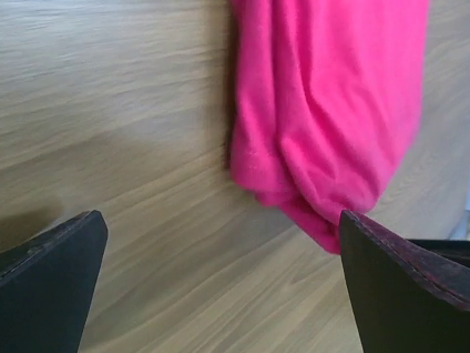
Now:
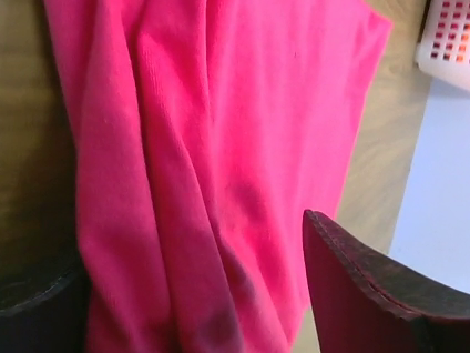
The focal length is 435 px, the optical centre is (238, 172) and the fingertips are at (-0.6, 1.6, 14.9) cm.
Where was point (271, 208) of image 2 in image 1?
[356, 69]
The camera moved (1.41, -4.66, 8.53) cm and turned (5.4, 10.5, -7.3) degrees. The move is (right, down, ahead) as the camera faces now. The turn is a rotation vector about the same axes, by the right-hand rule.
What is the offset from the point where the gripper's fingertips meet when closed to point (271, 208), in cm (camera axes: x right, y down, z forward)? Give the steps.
In image 1: (356, 69)
Lens distortion: small
Corrected for the turn = (356, 69) rotated by (-5.4, -10.5, 7.3) degrees = (281, 124)
Parallax in y = 124 - 208 = -84 px
Pixels from centre = 124 - 172 = -48 px
Depth = (focal length · move down - pixels from centre · move ahead) / parallax = (435 · (-4.66) - (-48) · 8.53) / (-84) = (-2027.1 - (-409.44)) / (-84) = -1617.66 / (-84) = 19.3 cm
Right of the camera = (x - centre x) · depth / focal length = (271 - 238) · 19.3 / 435 = 1.5 cm
Down from the camera = (y - centre y) · depth / focal length = (208 - 172) · 19.3 / 435 = 1.6 cm
From the fingertips = (right, down, depth) - fingertips = (1.5, 1.6, 19.3) - (-0.6, 1.6, 14.9) = (2.1, 0.0, 4.4) cm
Would closing now pinch that exact spot? no
